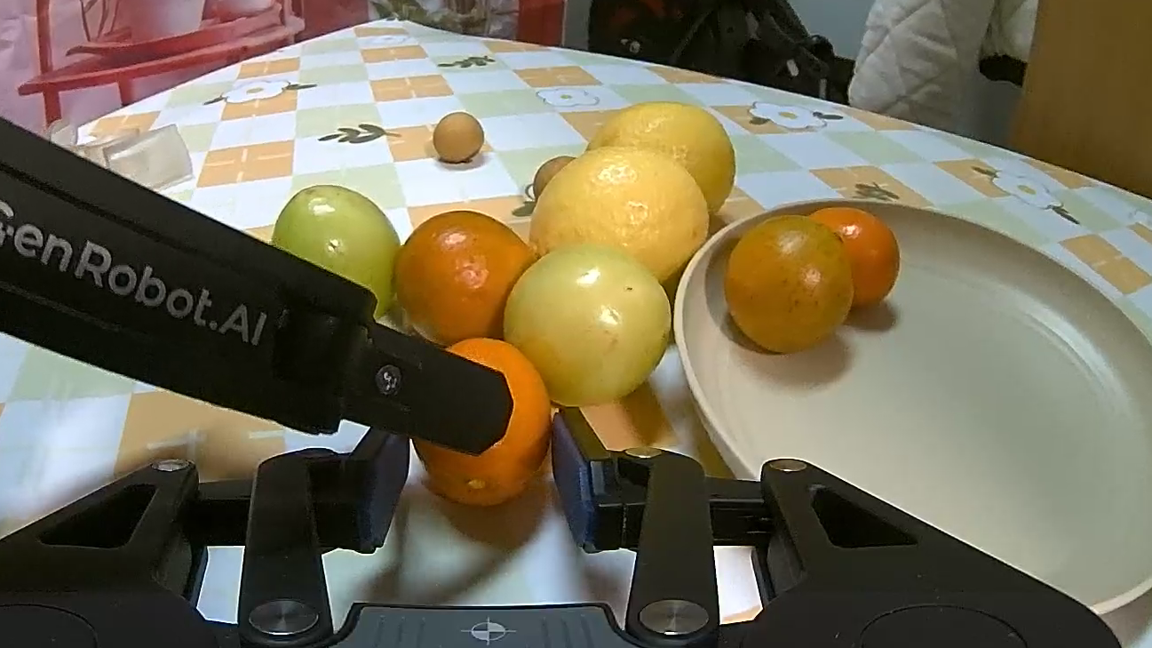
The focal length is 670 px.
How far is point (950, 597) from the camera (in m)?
0.050
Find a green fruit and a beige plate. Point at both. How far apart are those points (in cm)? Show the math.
Green fruit: pixel (330, 226), depth ≈ 21.0 cm
Beige plate: pixel (997, 402), depth ≈ 17.2 cm
Difference in the image plane ≈ 23.0 cm
Depth difference = 21.0 - 17.2 = 3.8 cm
Straight-line distance = √(difference in the image plane² + depth difference²) = √(23.0² + 3.8²) = 23.3 cm
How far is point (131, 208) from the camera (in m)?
0.058
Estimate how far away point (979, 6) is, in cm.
57.9
